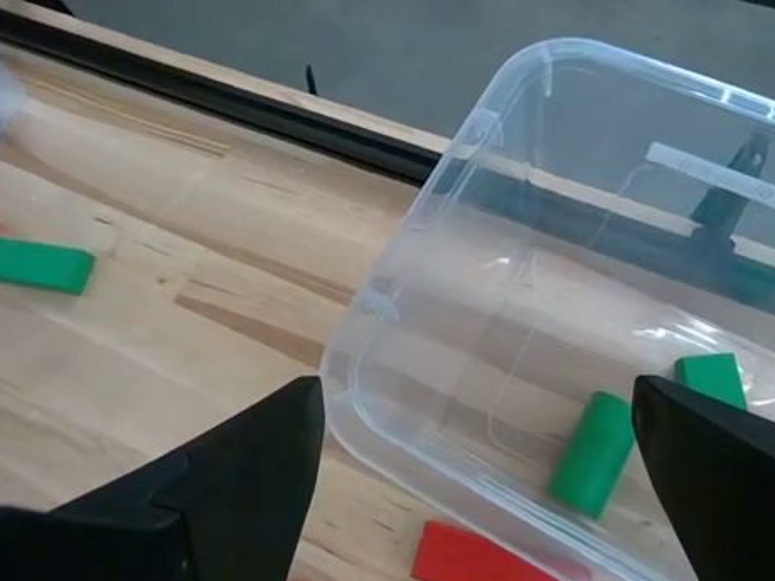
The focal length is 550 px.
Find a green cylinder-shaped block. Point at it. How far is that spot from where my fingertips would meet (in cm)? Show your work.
Where the fingertips would meet: at (486, 397), depth ≈ 10.9 cm
Green cylinder-shaped block: at (585, 474), depth ≈ 29.1 cm
Forward = object depth - fingertip depth = 29.1 - 10.9 = 18.2 cm
Right of the fingertips ≈ 7.0 cm
Down from the fingertips ≈ 7.2 cm
Distance = sqrt(forward^2 + right^2 + down^2) = sqrt(18.2^2 + 7.0^2 + 7.2^2) = 20.8 cm
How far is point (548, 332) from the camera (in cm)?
33.8
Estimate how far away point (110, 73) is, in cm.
43.6
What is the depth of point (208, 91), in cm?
41.8
